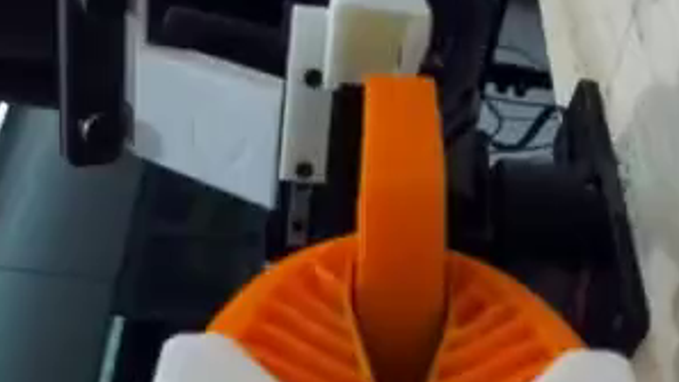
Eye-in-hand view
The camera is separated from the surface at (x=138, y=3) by 39.6 centimeters.
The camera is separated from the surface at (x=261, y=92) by 37.0 centimeters.
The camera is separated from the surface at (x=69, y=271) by 317.7 centimeters.
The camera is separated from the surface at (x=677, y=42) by 43.1 centimeters.
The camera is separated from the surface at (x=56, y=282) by 314.4 centimeters.
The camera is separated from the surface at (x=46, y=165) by 339.7 centimeters.
